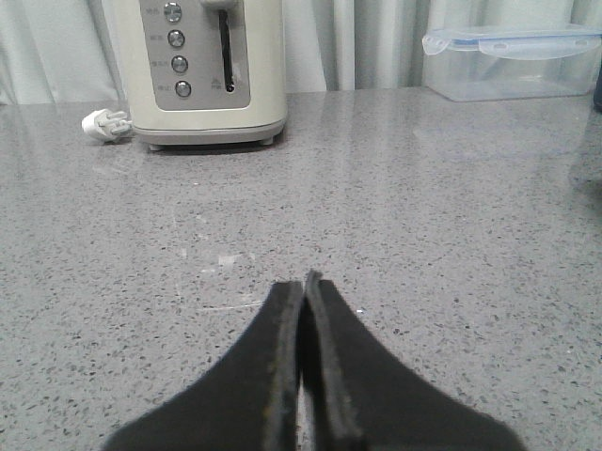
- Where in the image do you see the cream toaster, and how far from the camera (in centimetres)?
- (208, 70), 39.8 cm
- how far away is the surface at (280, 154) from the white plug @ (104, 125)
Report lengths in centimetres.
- approx. 17.9 cm
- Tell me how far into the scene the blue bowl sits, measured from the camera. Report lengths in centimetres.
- no blue bowl visible
